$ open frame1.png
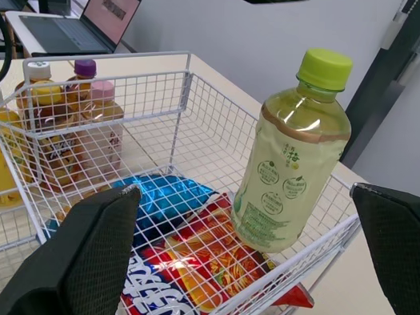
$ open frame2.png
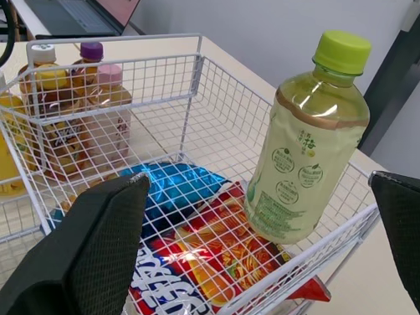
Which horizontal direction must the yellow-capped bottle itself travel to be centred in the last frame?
left

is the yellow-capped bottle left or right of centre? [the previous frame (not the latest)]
right

